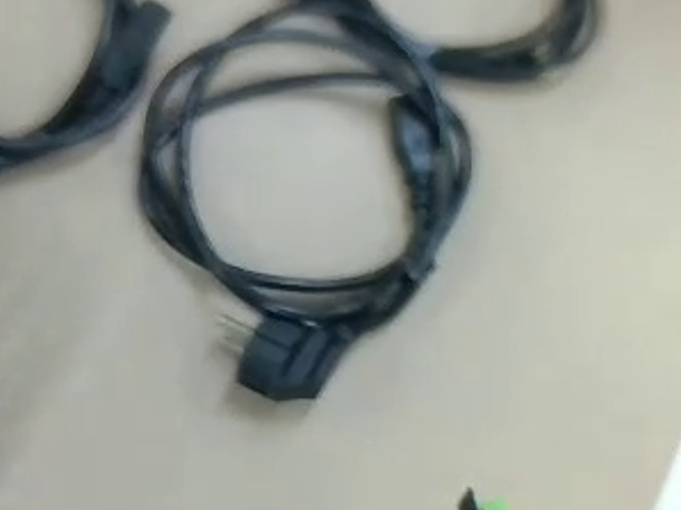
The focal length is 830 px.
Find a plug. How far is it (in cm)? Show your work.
Pixel: (285, 358)
Endpoints: (273, 399), (288, 319)
Size in the image = √((288 - 273)² + (399 - 319)²) = 81 px
Physical size ≈ 3.5 cm
Depth = focal length · physical size / size in the image = 830 · 3.5 / 81 = 35.9 cm
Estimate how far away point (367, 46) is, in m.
0.409
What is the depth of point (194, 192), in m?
0.389
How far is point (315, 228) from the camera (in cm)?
39.1
